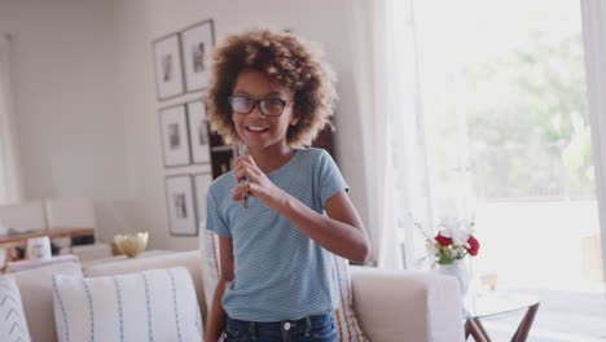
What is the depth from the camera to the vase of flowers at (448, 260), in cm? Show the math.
Edges: (462, 220), (462, 294)
Real size parallel to the image plane ~ 30.0 cm
Size in the image = 294 - 220 = 74 px
Focal length ~ 670 px
Distance = focal length * real size / size in the image = 670 * 30.0 / 74 = 271.6 cm
